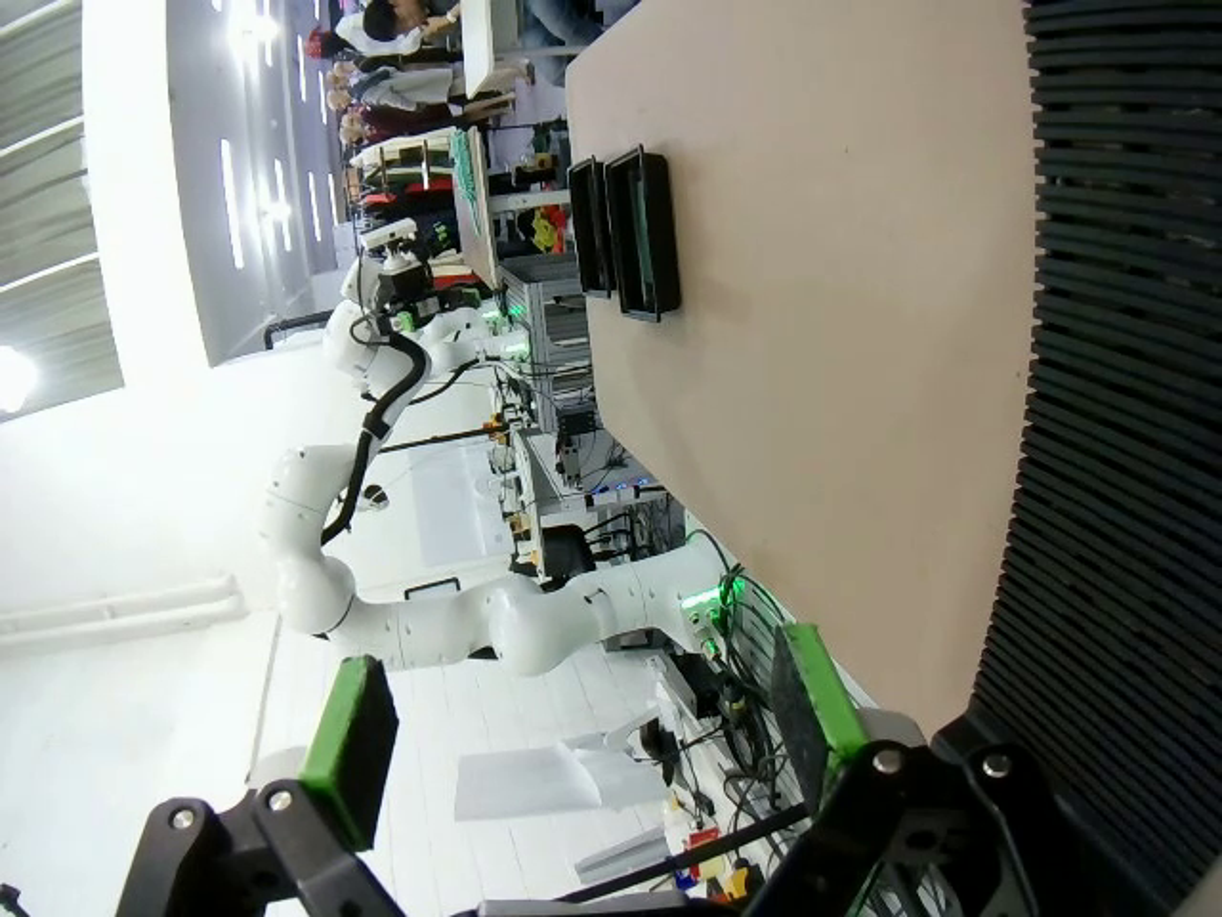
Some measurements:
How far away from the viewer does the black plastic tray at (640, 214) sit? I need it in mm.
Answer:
The z-distance from the camera to the black plastic tray at (640, 214) is 731 mm.
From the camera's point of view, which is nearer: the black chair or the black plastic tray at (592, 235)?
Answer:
Between the black chair and the black plastic tray at (592, 235), the one more in the foreground is the black plastic tray.
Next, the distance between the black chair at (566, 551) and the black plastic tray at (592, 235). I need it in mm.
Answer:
A straight line from the black chair at (566, 551) to the black plastic tray at (592, 235) would be 2676 mm long.
